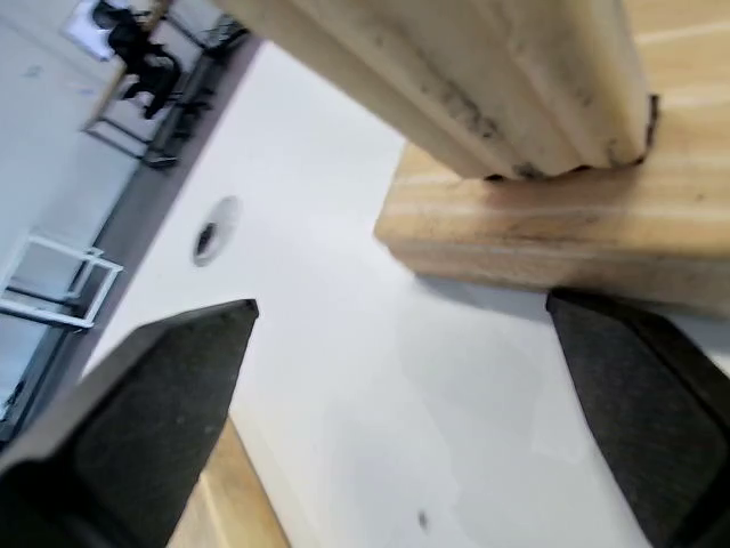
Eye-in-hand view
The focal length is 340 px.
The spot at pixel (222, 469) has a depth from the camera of 144 mm.
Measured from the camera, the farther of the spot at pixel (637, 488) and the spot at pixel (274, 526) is the spot at pixel (274, 526).
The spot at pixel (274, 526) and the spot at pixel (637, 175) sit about 157 mm from each other.
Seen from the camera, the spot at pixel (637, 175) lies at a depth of 73 mm.
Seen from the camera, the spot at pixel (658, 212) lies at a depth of 68 mm.
